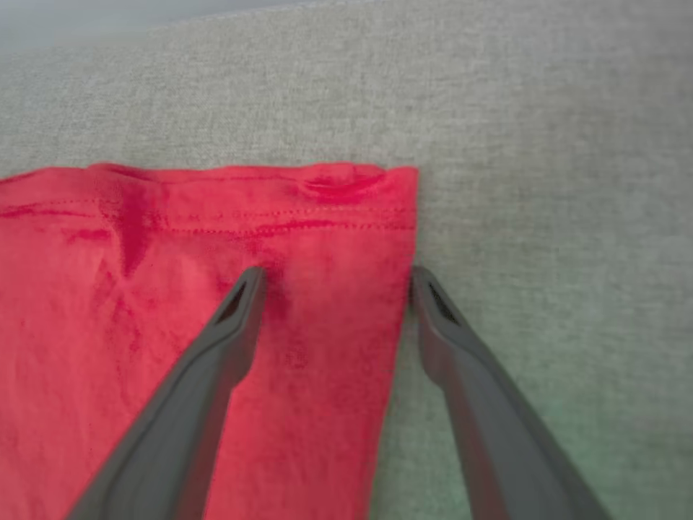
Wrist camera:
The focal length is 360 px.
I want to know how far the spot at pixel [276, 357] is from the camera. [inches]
Approximately 4.8 inches.
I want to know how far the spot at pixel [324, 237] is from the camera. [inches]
Approximately 5.0 inches.
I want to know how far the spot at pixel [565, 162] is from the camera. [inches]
Approximately 4.6 inches.
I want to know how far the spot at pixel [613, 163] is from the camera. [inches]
Approximately 4.5 inches.
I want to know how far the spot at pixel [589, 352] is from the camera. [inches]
Approximately 4.2 inches.
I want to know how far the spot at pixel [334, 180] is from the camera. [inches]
Approximately 5.2 inches.
